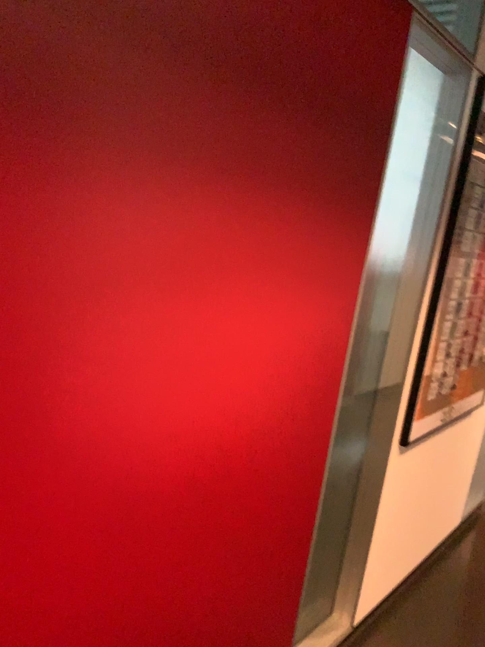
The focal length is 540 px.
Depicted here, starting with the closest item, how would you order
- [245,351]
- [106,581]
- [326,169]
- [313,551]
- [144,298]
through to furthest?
1. [144,298]
2. [106,581]
3. [245,351]
4. [326,169]
5. [313,551]

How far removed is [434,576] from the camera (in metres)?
2.67

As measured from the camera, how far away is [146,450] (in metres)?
1.02

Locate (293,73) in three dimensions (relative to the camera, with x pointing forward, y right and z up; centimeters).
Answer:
(108, 10, 49)

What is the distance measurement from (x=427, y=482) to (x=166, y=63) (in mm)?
2243

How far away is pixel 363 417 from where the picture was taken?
199 centimetres

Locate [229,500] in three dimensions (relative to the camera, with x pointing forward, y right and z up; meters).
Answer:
(1.28, -0.03, -0.44)

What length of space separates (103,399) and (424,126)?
147 cm

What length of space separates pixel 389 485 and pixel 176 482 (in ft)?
4.15

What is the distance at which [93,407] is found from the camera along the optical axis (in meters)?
0.90

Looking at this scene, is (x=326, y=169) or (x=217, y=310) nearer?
(x=217, y=310)

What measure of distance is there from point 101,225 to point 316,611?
1936 millimetres

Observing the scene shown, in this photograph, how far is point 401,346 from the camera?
190 centimetres

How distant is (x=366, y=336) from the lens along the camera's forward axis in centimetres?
198

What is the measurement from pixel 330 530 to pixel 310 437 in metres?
0.81

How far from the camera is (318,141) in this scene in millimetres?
1207

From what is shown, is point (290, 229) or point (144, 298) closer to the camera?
point (144, 298)

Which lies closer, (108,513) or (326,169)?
(108,513)

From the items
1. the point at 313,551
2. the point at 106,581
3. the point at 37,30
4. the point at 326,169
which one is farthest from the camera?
the point at 313,551

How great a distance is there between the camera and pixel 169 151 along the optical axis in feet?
2.92

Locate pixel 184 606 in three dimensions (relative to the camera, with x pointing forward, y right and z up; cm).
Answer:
(123, -13, -66)

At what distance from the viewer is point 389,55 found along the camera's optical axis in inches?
53.0

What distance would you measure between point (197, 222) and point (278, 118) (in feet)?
0.96
